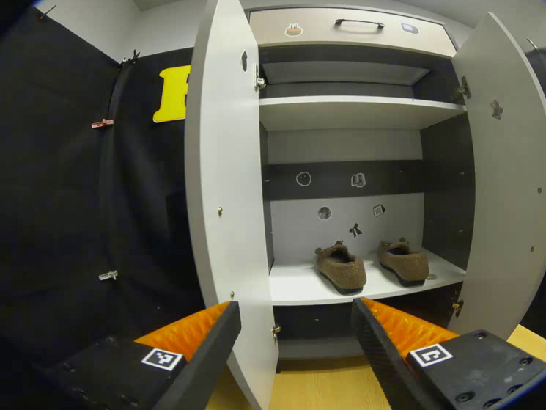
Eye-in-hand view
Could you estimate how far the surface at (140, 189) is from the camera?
88.8 cm.
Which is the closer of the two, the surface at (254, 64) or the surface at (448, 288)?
The surface at (254, 64).
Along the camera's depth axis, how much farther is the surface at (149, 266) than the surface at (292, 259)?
20.4 cm.
